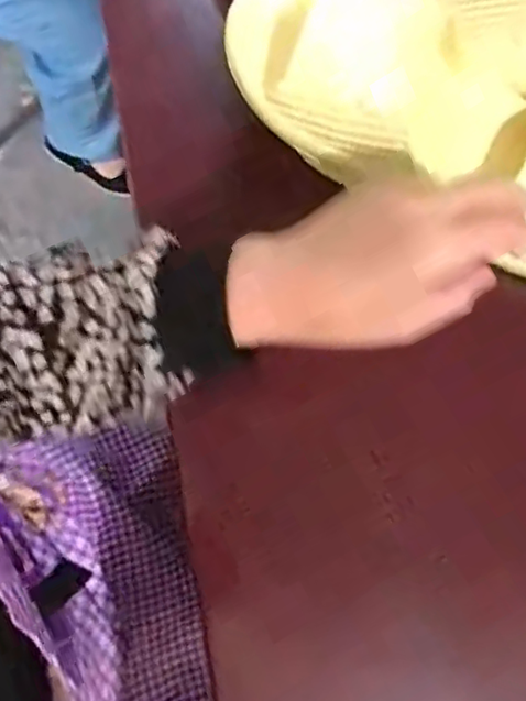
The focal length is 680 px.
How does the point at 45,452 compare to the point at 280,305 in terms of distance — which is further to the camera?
the point at 45,452

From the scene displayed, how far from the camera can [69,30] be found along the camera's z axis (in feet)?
2.81

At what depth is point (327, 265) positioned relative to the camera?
33.4 centimetres

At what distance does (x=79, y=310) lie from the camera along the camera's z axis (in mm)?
334

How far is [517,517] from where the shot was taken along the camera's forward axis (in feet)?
1.65

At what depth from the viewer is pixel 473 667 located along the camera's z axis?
0.46 m

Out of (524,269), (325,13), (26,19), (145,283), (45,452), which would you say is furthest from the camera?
(26,19)

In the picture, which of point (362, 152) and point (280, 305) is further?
point (362, 152)

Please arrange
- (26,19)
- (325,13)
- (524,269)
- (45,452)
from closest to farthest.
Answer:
(325,13) < (524,269) < (45,452) < (26,19)

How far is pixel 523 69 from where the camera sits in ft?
1.52

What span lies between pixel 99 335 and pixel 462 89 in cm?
26.3

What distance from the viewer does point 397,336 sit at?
34.5cm

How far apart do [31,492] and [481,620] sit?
0.33 m

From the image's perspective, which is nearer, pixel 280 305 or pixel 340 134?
pixel 280 305

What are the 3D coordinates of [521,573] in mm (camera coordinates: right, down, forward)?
(176, 151, 490)

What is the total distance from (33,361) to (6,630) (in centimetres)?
14.2

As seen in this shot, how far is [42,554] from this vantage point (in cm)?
49.4

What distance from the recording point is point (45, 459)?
53.2 cm

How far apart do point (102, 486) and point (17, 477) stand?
6.9 cm

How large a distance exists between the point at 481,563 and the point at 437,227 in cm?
27.7

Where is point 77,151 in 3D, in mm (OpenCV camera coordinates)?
(-333, -358, 1185)

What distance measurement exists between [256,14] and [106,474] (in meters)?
0.37

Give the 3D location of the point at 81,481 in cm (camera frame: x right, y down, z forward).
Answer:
(-14.4, 10.2, 54.8)
